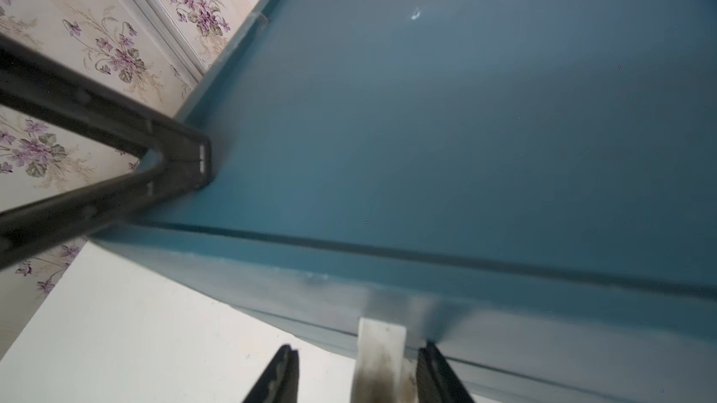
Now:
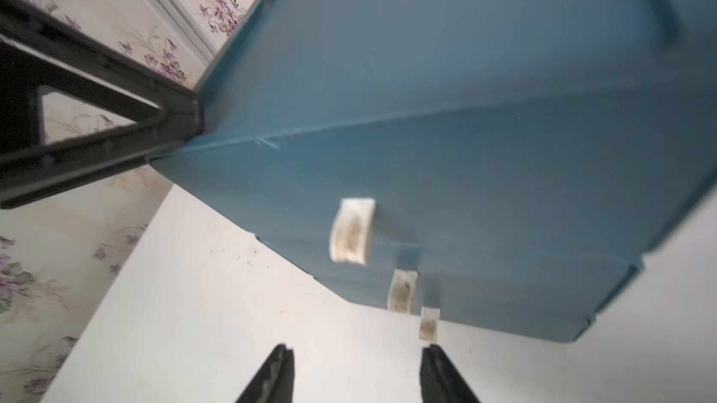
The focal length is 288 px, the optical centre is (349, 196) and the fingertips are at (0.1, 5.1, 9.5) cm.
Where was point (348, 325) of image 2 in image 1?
[324, 373]
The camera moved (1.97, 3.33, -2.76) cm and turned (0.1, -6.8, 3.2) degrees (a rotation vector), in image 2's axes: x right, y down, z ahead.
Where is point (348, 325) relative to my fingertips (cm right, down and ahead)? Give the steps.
In image 1: (324, 373)
Lens distortion: small
Corrected for the turn = (324, 373) rotated by (-0.1, 6.8, -3.2) degrees = (368, 374)
Parallax in y = 374 - 325 = 49 px
Pixels from centre = 374 - 196 = 178 px
Depth = (focal length * move down - pixels from centre * move ahead) / parallax = (288 * 3.33 - 178 * (-2.76)) / 49 = (959.04 - (-491.28)) / 49 = 1450.32 / 49 = 29.6 cm
Right of the camera: about -0.1 cm
Down from the camera: about 12.3 cm
From the fingertips = (right, down, depth) - fingertips = (-0.1, 12.3, 29.6) - (0.1, 5.1, 9.5) = (-0.2, 7.2, 20.1) cm
Between the fingers? no
